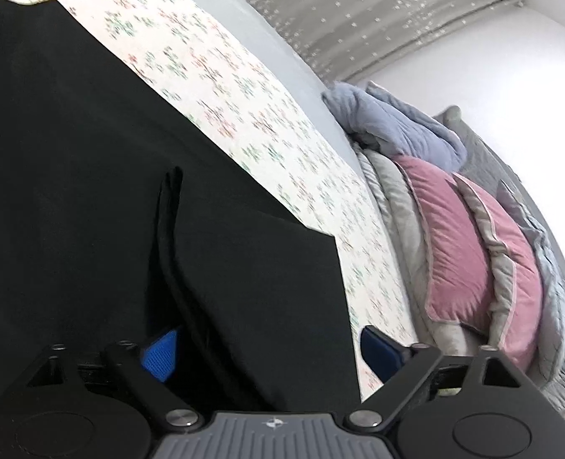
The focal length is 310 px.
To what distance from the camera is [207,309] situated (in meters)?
0.16

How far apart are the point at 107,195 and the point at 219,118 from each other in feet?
0.57

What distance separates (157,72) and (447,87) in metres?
2.02

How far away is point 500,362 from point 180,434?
0.09m

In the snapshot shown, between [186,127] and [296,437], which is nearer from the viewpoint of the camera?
[296,437]

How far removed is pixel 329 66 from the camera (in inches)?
82.26

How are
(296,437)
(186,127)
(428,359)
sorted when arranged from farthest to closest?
(186,127)
(428,359)
(296,437)

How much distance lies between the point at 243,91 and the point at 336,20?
6.447 feet

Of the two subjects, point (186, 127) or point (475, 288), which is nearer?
point (186, 127)

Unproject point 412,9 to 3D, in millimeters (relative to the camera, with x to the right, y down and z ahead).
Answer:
(931, -1608, 1702)

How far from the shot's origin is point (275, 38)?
952mm

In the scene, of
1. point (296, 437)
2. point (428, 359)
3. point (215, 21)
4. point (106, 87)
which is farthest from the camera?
point (215, 21)

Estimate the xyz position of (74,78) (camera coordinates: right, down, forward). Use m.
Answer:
(-0.132, -0.102, 0.153)

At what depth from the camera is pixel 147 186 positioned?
0.17m

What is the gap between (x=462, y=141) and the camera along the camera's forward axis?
1.36 meters

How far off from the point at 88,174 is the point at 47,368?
10.5 cm

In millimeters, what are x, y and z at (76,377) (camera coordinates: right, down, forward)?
(-56, 39, 65)

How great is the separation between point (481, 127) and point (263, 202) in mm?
1708

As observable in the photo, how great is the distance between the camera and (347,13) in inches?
69.49

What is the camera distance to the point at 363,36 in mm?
1898

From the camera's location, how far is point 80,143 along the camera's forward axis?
14.4cm

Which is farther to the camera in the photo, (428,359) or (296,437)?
(428,359)

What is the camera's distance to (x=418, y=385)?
2.63 inches
